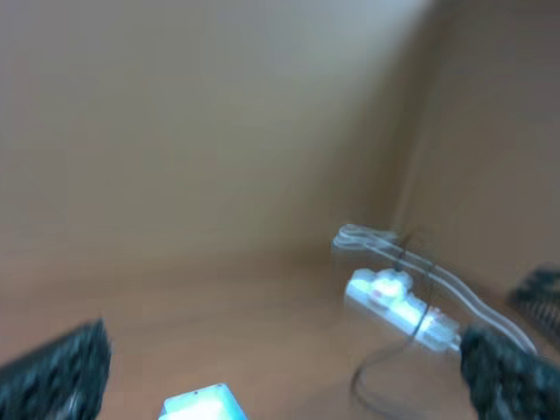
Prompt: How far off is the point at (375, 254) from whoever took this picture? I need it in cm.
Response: Approximately 100.8 cm.

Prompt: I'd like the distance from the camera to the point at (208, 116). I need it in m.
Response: Approximately 0.681 m.

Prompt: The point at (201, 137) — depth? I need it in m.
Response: Approximately 0.685 m.

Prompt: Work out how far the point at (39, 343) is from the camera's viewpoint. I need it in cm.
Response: Approximately 43.1 cm.

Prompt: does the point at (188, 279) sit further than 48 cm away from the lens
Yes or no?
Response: Yes.

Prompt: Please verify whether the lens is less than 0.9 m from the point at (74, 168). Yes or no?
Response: Yes.

